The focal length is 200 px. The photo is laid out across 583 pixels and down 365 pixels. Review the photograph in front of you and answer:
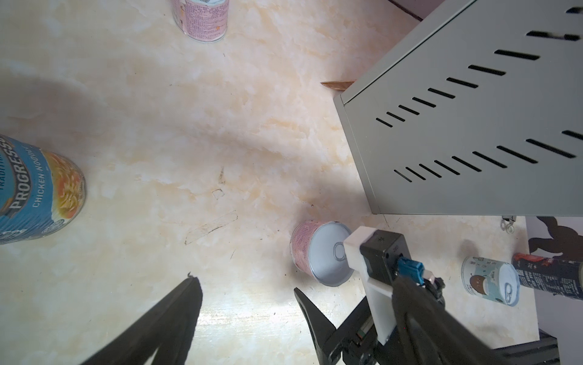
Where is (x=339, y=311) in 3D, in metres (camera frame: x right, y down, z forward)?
(0.070, 0.201, 0.318)

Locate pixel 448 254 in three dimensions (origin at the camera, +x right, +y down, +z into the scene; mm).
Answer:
(324, 161, 431)

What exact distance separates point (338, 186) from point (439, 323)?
289mm

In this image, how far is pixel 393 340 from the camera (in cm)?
18.5

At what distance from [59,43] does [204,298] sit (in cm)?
32.7

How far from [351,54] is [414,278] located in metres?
0.392

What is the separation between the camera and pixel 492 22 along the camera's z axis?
174 mm

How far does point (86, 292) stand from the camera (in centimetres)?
21.4

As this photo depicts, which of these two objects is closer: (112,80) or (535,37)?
(535,37)

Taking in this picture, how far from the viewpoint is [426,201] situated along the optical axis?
0.273 m

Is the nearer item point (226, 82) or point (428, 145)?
point (428, 145)

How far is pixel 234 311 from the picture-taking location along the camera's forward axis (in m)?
0.263

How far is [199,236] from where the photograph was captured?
0.854 feet

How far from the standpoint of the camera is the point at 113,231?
0.750ft

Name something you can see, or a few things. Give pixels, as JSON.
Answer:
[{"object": "blue can", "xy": [34, 189]}]

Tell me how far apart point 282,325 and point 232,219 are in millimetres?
155

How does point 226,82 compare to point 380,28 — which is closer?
point 226,82

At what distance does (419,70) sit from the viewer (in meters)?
0.235
